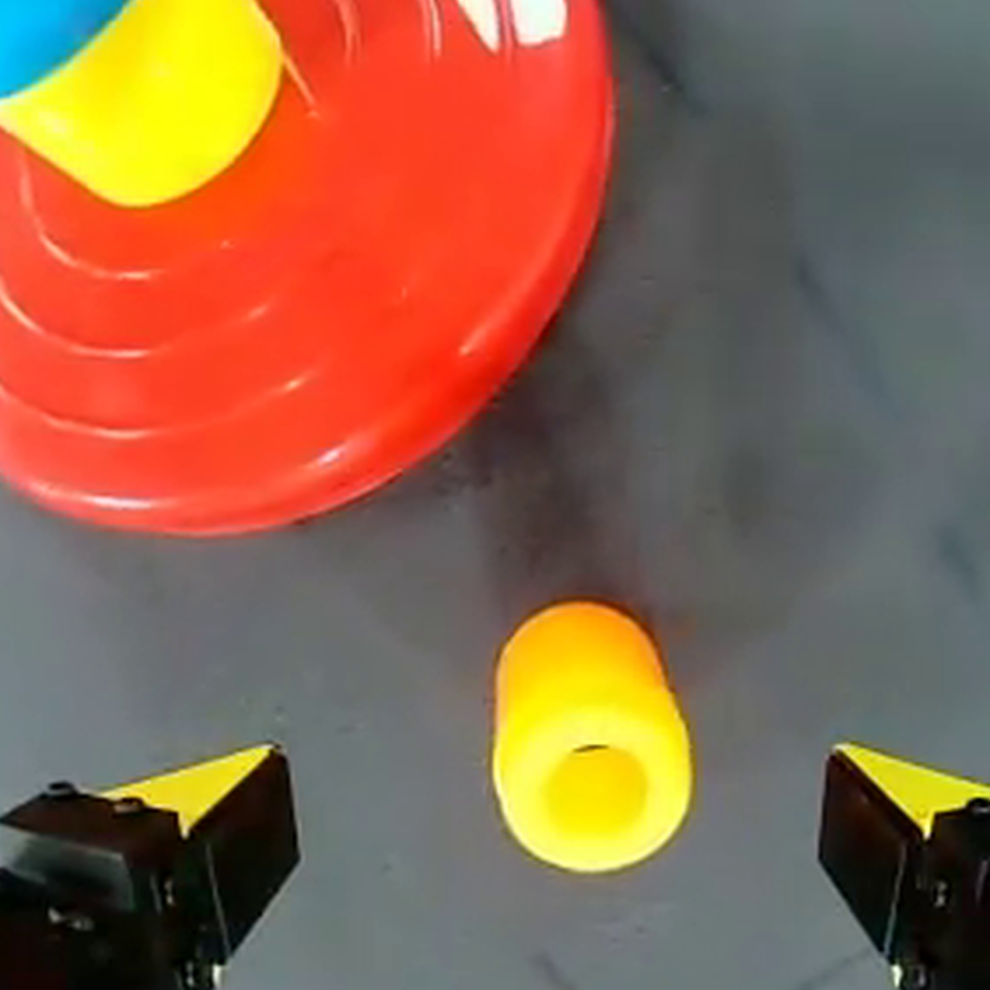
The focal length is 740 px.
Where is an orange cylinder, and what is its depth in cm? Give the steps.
Pixel: (589, 729)
Edge pixels: (495, 738), (687, 738)
Apparent size = 687 − 495 = 192 px
True size ≈ 2.6 cm
Depth = focal length × true size / apparent size = 740 × 2.6 / 192 = 10.0 cm
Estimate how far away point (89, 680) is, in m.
0.139
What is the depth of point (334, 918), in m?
0.142
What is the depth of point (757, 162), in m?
0.141
